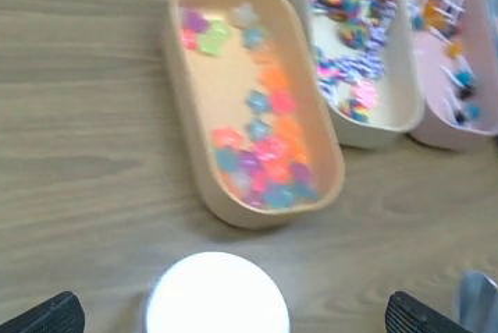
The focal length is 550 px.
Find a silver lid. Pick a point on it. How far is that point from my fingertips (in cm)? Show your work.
Where the fingertips would meet: pixel (230, 305), depth ~ 14.9 cm
Silver lid: pixel (217, 321), depth ~ 30.2 cm
Forward = object depth - fingertip depth = 30.2 - 14.9 = 15.3 cm
Right of the fingertips ~ -1.4 cm
Down from the fingertips ~ 2.8 cm
Total distance = sqrt(forward**2 + right**2 + down**2) = sqrt(15.3**2 + (-1.4)**2 + 2.8**2) = 15.6 cm
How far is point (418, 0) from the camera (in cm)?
52.1
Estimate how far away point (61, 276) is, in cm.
34.0
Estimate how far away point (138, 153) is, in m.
0.385
